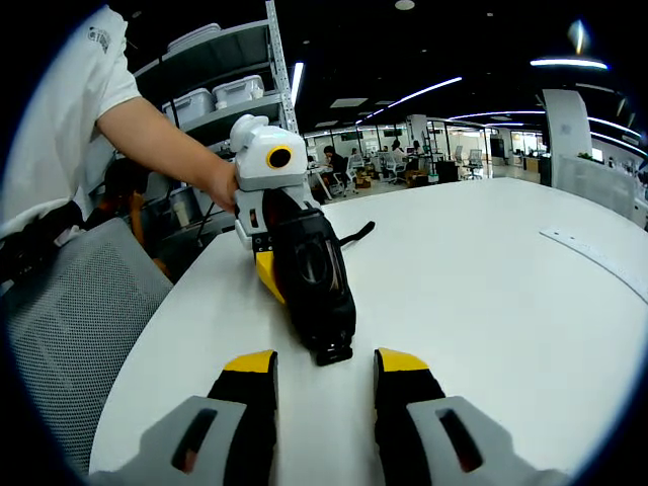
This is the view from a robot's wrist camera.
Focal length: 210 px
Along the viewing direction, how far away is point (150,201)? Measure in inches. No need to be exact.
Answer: 41
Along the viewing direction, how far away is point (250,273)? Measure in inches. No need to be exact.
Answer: 11
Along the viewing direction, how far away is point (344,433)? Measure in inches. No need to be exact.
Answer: 3
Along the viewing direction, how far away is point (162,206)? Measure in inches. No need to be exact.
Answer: 42
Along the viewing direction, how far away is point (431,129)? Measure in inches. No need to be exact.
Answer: 186
